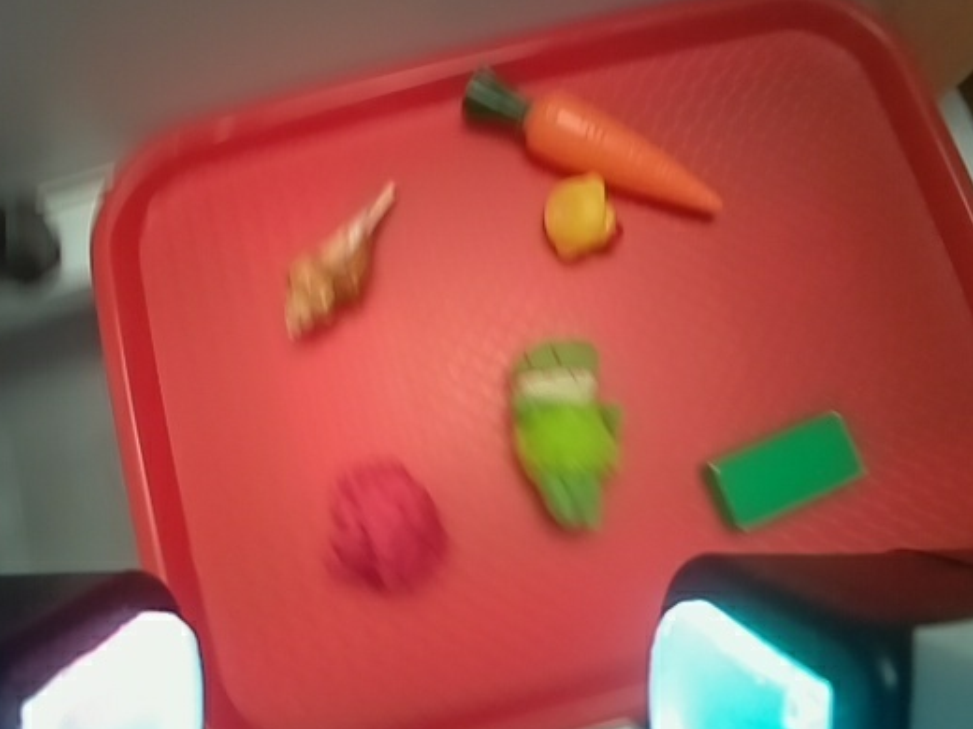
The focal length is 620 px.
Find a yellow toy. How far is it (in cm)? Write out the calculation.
Location: (580, 217)
Edges: (564, 179), (591, 253)
Span in pixels = sqrt((591 - 564)^2 + (253 - 179)^2) = 79 px
Real span: about 3.5 cm
Depth = focal length * real span / span in pixels = 620 * 3.5 / 79 = 27.5 cm
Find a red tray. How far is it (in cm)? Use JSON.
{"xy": [923, 270], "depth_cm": 27.9}
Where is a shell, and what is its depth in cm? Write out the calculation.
Location: (337, 270)
Edges: (326, 242), (364, 286)
Span in pixels = sqrt((364 - 326)^2 + (286 - 242)^2) = 58 px
Real span: about 2.7 cm
Depth = focal length * real span / span in pixels = 620 * 2.7 / 58 = 28.9 cm
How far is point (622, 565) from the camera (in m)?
0.268
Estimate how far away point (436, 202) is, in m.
0.299
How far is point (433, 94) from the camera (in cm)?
30.5
